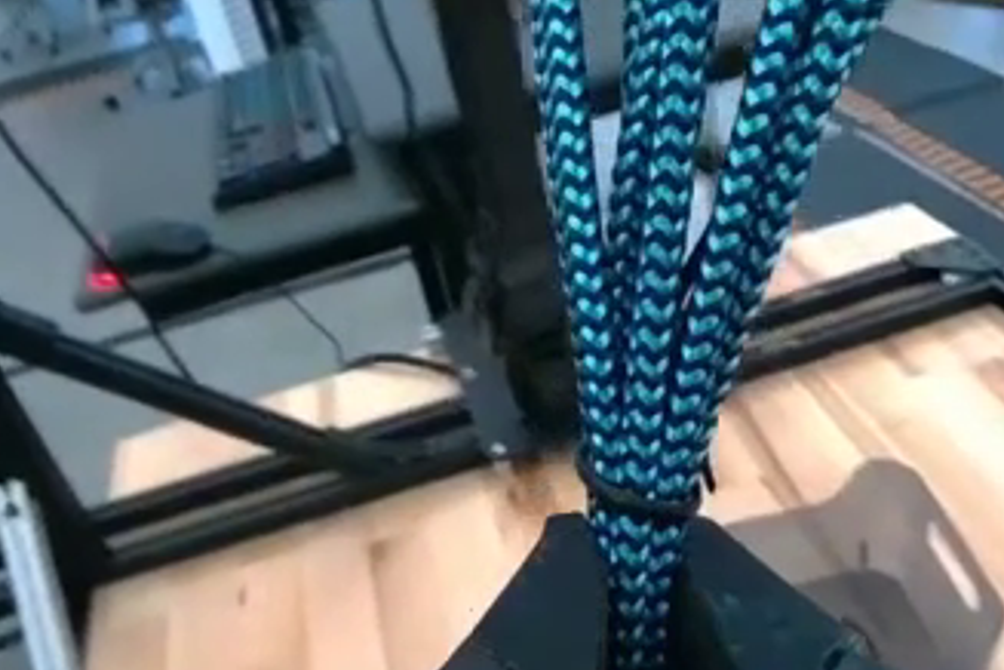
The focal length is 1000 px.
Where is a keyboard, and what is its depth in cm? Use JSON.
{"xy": [284, 145], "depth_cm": 111.4}
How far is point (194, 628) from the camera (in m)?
0.668
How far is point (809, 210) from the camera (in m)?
2.697
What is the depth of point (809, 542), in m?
0.629
